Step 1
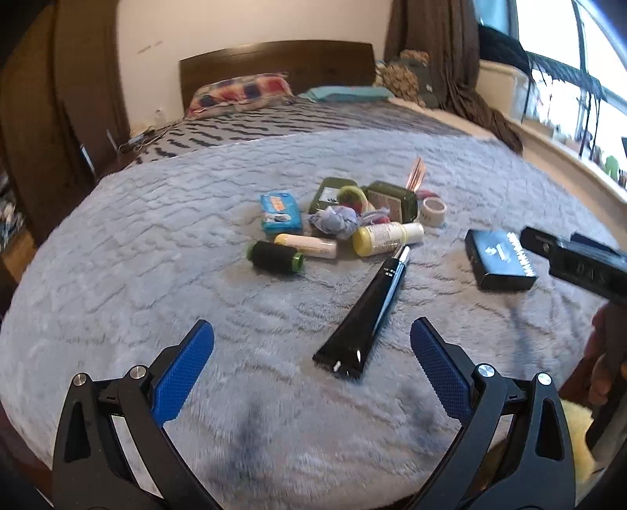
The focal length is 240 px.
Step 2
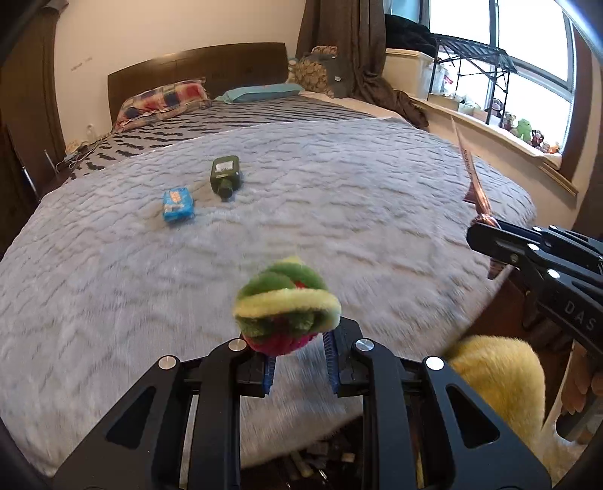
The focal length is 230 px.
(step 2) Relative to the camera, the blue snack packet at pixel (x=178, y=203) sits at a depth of 0.299 m.
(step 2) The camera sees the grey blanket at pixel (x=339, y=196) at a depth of 0.329 m.
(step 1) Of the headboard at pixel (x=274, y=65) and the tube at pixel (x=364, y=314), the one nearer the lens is the tube.
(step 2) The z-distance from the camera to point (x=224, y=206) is 0.316 m.
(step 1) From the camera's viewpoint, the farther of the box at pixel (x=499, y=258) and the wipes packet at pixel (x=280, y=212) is the wipes packet.
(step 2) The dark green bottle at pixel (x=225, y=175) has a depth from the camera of 0.327 m.
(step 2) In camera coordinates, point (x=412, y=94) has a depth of 1.078 m.
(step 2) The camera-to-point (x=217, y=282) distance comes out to 0.215 m.
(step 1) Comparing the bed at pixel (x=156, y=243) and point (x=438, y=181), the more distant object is point (x=438, y=181).
